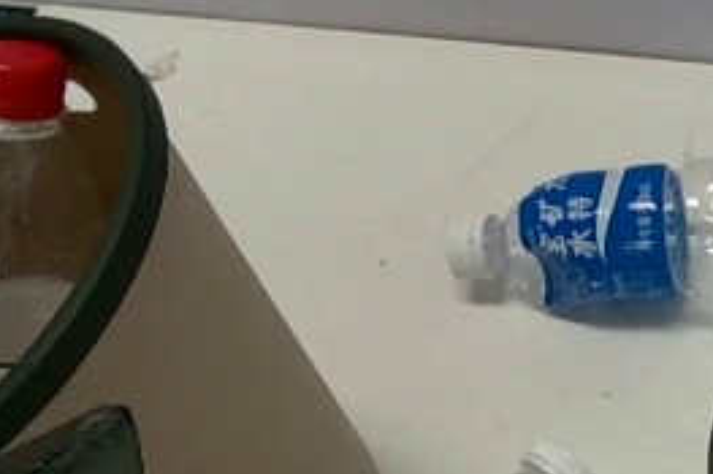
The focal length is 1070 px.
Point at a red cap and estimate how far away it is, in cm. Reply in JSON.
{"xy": [12, 77], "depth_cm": 34.2}
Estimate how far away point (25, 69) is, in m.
0.343
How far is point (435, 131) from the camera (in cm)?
62.6
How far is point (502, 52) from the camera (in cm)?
64.5
